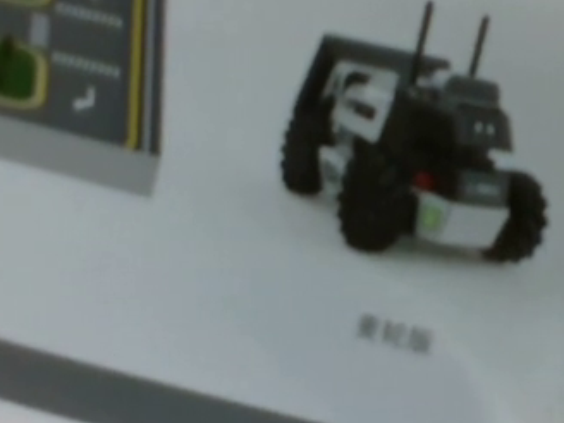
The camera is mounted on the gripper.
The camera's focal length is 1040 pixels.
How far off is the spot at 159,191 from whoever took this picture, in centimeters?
Roughly 13.5 centimeters.

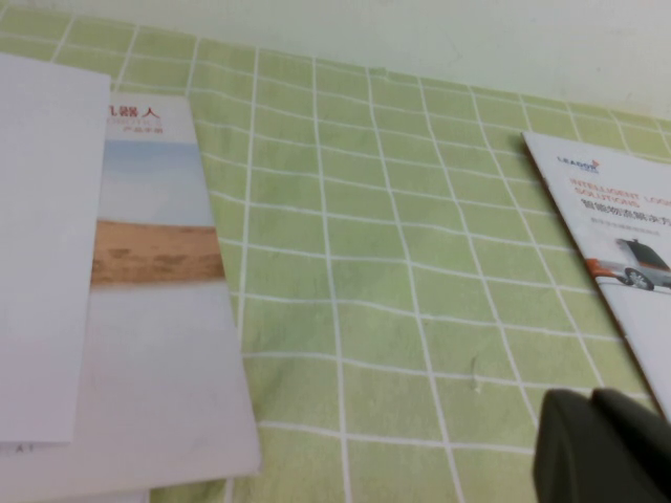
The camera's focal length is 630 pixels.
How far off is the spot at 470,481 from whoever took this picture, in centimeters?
Roughly 28.6 centimeters.

